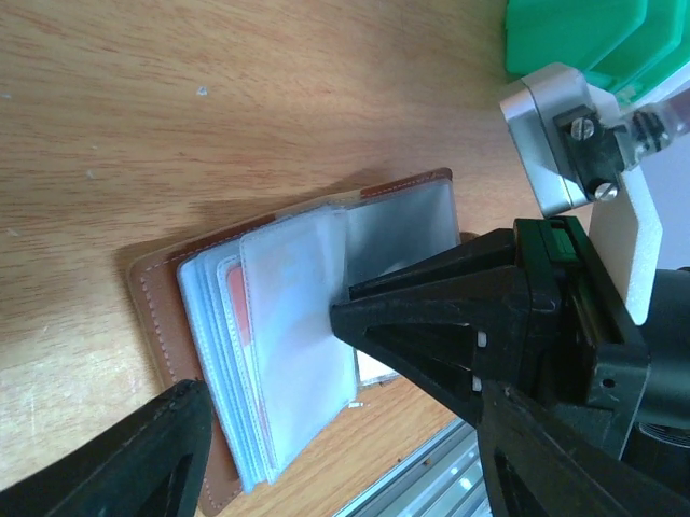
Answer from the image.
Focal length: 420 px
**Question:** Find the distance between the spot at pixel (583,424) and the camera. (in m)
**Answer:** 0.121 meters

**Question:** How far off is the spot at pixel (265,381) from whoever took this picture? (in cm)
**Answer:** 15.5 centimeters

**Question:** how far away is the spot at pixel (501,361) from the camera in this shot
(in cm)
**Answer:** 14.5 centimeters

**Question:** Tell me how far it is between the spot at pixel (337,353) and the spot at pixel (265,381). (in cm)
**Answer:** 4.1 centimeters

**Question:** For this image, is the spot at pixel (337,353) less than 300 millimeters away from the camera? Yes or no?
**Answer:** yes

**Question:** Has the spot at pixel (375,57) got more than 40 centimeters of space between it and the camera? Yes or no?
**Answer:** no

